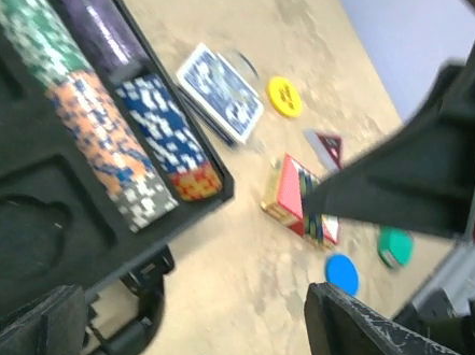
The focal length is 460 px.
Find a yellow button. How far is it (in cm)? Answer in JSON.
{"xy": [282, 93], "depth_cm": 54.0}
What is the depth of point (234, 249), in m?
0.421
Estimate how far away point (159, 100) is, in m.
0.334
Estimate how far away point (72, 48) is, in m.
0.296
